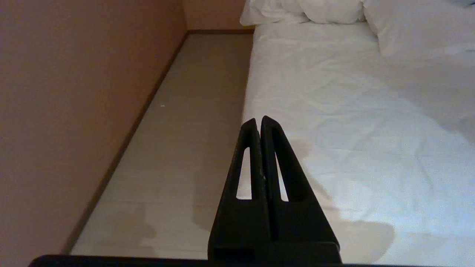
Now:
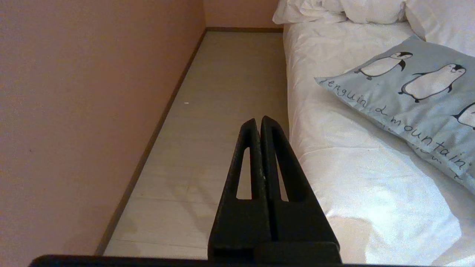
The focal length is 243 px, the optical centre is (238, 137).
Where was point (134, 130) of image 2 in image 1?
[103, 134]
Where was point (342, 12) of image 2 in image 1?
[302, 12]
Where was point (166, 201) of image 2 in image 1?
[136, 203]
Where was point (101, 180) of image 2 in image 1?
[65, 184]
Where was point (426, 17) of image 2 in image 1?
[378, 17]
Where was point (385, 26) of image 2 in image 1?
[345, 26]
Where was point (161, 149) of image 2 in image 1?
[134, 152]
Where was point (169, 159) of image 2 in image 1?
[141, 161]
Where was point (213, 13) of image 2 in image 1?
[193, 16]
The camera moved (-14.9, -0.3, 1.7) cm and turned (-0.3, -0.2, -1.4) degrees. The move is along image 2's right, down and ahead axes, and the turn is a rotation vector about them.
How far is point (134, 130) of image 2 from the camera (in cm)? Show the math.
In image 1: (103, 134)
Lens distortion: small
Corrected for the turn = (103, 134) rotated by (0.3, 0.2, 1.4) degrees = (104, 129)
Shift in x = 104 - 134 = -30 px
Pixels from centre = 104 - 238 = -134 px
Depth = (focal length × move right - pixels from centre × move ahead) / shift = (243 × (-14.9) - (-134) × 1.7) / (-30) = (-3620.7 - (-227.8)) / (-30) = -3392.9 / (-30) = 113.1 cm
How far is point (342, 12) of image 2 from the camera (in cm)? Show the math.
In image 1: (302, 12)
Lens distortion: small
Corrected for the turn = (302, 12) rotated by (0.3, 0.2, 1.4) degrees = (306, 12)
Shift in x = 306 - 342 = -36 px
Pixels from centre = 306 - 238 = 68 px
Depth = (focal length × move right - pixels from centre × move ahead) / shift = (243 × (-14.9) - 68 × 1.7) / (-36) = (-3620.7 - 115.6) / (-36) = -3736.3 / (-36) = 103.8 cm
